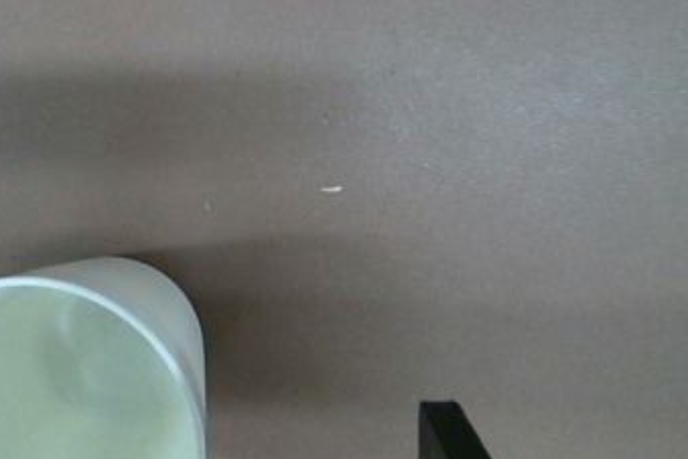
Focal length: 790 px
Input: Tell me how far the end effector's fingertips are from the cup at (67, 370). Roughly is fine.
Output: Approximately 4 inches
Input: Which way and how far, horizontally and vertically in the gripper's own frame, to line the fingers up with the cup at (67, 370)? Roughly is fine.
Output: 2 inches left, 1 inch down
